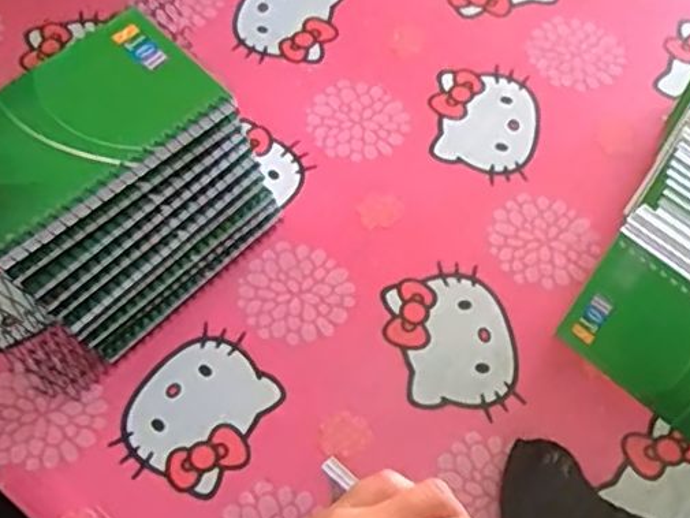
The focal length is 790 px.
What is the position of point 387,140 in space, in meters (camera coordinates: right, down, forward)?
(0.029, -0.077, 0.520)

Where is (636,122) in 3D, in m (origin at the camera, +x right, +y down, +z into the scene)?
(0.194, -0.091, 0.515)

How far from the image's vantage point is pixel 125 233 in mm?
399

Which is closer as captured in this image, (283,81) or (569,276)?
(569,276)

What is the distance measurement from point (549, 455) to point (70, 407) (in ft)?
0.853

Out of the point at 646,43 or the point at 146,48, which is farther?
the point at 646,43

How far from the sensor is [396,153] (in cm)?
51.5

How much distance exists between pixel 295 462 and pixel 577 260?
0.204 meters

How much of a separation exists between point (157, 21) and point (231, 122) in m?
0.093

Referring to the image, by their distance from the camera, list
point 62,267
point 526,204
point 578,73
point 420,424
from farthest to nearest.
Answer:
1. point 578,73
2. point 526,204
3. point 420,424
4. point 62,267

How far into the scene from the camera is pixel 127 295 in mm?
426

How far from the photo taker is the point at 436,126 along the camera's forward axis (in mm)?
522

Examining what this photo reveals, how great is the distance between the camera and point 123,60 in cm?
40.8

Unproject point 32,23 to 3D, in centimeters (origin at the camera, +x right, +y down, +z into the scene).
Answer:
(-21.6, -16.3, 58.6)

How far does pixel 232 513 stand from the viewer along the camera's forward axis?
0.409 m

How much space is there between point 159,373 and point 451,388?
16.3cm

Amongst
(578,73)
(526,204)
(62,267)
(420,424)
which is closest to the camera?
(62,267)

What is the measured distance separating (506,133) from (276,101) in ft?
0.504

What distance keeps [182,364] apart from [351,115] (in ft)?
0.649

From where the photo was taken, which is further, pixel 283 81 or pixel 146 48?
pixel 283 81

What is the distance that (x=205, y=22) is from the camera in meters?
0.581

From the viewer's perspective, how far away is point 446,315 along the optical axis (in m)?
0.455

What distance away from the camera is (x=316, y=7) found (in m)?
0.577
